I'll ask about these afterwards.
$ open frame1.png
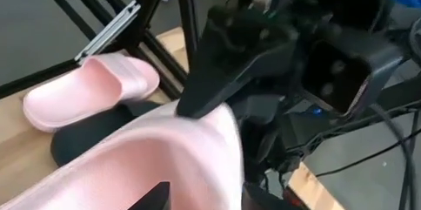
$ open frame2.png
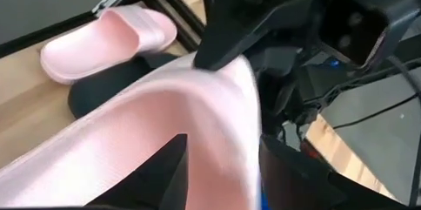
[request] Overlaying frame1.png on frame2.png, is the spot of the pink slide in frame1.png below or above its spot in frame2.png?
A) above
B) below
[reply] B) below
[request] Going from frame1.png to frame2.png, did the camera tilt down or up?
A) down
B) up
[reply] A) down
